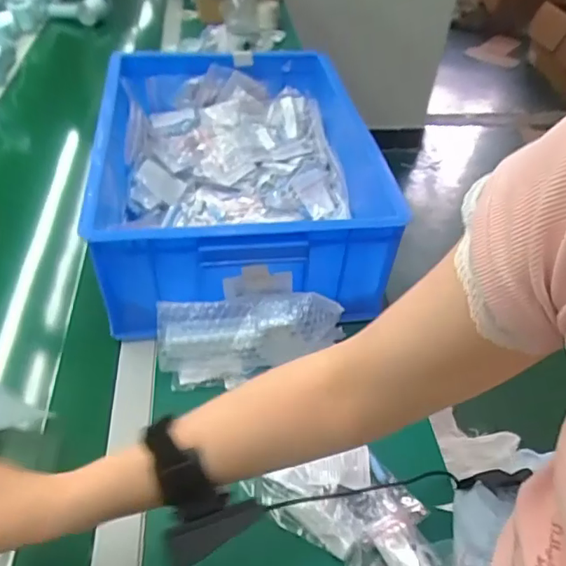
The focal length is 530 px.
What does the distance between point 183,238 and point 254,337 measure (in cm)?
13.2

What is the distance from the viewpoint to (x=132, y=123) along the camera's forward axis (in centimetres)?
73.2

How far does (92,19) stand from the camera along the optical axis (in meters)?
1.250

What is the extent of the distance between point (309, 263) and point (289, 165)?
0.845ft

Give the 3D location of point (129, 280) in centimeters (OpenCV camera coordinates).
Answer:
(-16.4, -0.3, 56.9)

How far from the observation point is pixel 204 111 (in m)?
0.848

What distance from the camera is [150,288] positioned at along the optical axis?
22.86 inches

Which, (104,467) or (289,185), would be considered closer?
(104,467)

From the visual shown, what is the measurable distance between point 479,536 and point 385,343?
235mm

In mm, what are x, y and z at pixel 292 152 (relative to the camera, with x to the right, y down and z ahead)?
(14, -197, 805)

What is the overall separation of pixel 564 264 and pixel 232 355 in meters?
0.423

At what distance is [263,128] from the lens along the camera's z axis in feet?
2.765

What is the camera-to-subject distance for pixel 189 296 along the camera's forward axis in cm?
59.6

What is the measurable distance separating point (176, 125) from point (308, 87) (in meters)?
0.215

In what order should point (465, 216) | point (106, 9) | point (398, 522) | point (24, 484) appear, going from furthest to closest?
point (106, 9) > point (398, 522) > point (24, 484) > point (465, 216)

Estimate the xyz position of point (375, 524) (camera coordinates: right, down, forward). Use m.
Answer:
(0.082, 0.214, 0.471)

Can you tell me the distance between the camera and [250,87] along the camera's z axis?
2.854 feet

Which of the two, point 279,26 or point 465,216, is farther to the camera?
point 279,26

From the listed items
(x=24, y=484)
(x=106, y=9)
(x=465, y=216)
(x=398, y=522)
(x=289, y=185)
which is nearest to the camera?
(x=465, y=216)

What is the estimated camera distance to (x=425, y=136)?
8.533 ft

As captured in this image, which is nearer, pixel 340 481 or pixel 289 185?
pixel 340 481

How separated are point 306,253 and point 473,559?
0.312 m

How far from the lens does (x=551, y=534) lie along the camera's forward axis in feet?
0.964
